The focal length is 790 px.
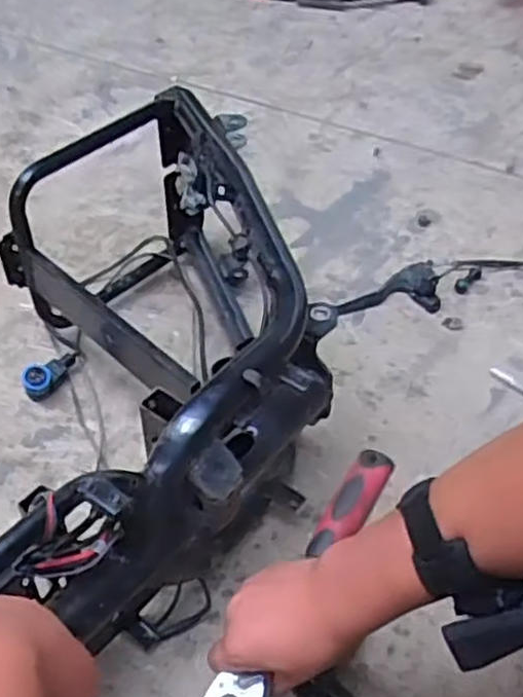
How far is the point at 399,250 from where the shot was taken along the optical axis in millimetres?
1096

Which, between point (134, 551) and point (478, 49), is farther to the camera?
point (478, 49)

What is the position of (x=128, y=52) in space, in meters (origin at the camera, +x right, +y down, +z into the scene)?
(-0.251, -0.554, 1.501)

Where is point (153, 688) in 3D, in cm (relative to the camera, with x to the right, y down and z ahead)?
(-9.2, 28.9, 65.0)

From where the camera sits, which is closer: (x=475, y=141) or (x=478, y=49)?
(x=475, y=141)

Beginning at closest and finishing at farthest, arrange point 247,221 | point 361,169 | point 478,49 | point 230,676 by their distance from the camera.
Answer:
1. point 230,676
2. point 247,221
3. point 361,169
4. point 478,49

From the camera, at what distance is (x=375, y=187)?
1208 millimetres

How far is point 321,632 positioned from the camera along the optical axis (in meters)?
0.50

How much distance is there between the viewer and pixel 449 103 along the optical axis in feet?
4.61

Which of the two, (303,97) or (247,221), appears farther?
(303,97)

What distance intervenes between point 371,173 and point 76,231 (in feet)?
1.50

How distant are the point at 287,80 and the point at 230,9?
34.8cm

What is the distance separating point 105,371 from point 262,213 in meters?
0.29

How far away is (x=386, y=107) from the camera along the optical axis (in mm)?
1392

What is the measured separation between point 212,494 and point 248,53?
3.803 feet

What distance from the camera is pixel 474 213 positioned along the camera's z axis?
1.16 m

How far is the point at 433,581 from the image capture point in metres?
0.46

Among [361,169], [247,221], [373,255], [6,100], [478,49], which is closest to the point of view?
[247,221]

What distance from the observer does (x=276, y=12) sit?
1652mm

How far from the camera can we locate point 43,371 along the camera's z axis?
2.851 feet

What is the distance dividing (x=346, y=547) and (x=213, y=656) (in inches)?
5.36

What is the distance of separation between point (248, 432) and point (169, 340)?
1.022 feet

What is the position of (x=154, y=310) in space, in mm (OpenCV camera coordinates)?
(-136, -47, 997)
